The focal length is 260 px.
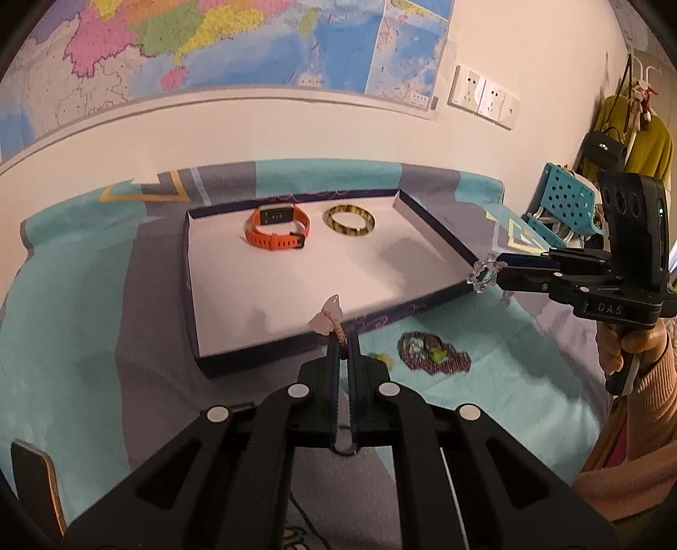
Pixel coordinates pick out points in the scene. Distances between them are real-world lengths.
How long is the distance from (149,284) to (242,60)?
289 millimetres

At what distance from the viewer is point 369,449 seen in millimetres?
143

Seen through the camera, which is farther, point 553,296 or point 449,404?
point 449,404

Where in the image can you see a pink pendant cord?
(334, 321)

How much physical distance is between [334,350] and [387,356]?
0.108 m

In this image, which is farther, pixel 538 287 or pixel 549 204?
pixel 549 204

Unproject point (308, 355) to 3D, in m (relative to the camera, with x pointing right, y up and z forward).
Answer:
(-0.024, -0.063, 0.189)

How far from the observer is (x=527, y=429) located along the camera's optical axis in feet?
0.509

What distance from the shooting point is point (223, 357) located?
146mm

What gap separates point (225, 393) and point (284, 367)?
4.8 centimetres

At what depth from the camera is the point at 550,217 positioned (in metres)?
0.702

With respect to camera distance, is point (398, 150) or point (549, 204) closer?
point (398, 150)

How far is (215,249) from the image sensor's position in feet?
0.816

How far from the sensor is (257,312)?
207 mm

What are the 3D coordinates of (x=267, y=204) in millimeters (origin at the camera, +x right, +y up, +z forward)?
(-85, 79, 287)

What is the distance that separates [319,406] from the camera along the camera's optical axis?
7.5cm

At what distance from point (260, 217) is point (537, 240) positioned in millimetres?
532

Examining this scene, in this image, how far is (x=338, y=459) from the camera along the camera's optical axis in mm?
135
